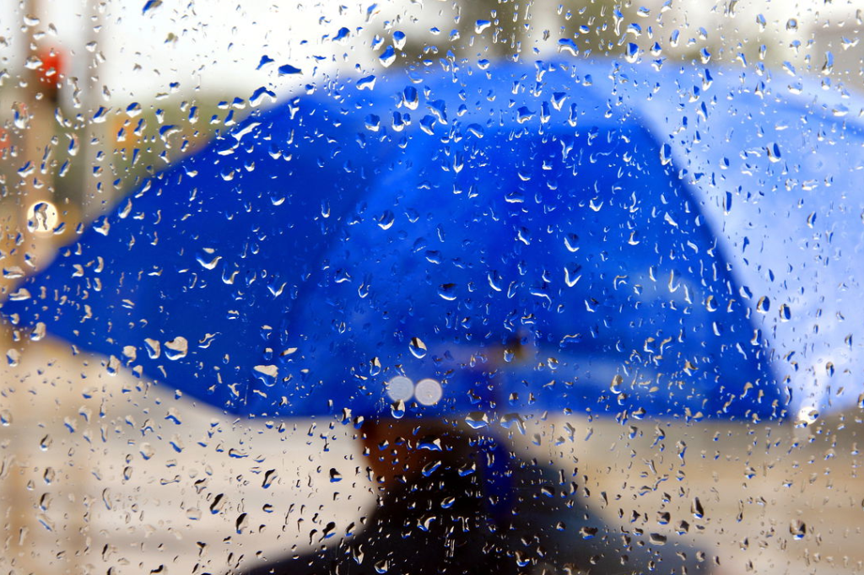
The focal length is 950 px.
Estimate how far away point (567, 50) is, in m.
1.02
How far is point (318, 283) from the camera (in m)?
0.99
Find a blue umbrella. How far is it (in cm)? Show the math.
Location: (469, 249)
Edges: (3, 309), (856, 212)
Apparent size = sqrt((856 - 3)^2 + (309 - 212)^2) = 858 px
True size: about 92.0 cm
Depth = focal length * true size / apparent size = 950 * 92.0 / 858 = 101.9 cm
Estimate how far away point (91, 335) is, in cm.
94.8
